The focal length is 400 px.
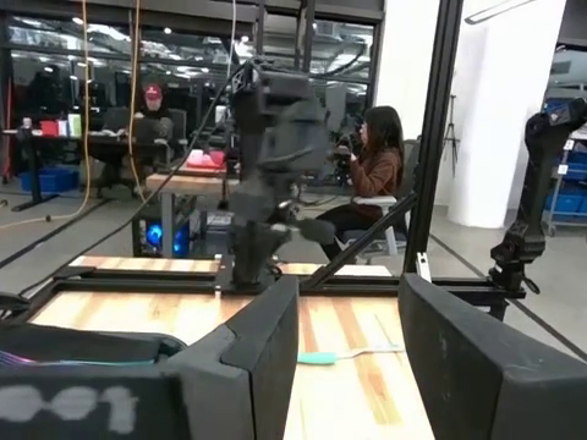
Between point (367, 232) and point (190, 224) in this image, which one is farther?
point (190, 224)

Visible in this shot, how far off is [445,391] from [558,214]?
4.922m

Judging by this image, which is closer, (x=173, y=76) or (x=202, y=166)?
(x=202, y=166)

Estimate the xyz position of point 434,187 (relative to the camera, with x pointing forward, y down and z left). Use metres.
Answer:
(0.776, -0.065, -0.283)

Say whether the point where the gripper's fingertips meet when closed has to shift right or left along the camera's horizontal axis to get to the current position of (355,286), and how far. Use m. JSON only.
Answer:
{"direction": "right", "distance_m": 0.120}

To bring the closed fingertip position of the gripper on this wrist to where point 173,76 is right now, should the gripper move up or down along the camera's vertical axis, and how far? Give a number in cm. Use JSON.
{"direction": "up", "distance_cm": 139.3}

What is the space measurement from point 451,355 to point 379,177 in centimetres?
210.3

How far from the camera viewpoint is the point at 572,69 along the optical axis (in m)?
3.961

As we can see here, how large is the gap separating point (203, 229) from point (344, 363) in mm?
2589

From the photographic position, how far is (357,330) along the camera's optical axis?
0.712 m

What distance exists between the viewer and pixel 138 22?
3684mm

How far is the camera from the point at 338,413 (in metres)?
0.511

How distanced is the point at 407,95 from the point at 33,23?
11.644 feet

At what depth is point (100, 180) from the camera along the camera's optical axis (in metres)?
4.077

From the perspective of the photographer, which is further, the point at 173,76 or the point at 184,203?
the point at 173,76

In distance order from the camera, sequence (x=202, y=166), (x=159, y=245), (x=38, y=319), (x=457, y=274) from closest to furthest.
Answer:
(x=38, y=319), (x=202, y=166), (x=159, y=245), (x=457, y=274)

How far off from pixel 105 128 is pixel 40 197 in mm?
1026

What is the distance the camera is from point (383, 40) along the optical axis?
151.05 inches

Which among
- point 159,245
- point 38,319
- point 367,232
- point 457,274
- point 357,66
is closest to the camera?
point 38,319

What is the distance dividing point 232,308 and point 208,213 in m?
2.556

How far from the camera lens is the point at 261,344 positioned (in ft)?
0.219

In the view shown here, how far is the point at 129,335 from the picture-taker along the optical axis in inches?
23.76

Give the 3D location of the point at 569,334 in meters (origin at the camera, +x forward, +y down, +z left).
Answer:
(2.409, 0.734, -1.770)

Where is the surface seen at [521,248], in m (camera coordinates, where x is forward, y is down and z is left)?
(0.823, 0.062, -0.494)

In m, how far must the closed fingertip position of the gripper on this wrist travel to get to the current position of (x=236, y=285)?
0.722

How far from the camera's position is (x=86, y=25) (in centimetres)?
363.3

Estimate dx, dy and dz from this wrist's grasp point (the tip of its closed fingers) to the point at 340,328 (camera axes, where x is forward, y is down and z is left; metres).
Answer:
(0.610, 0.178, -0.070)
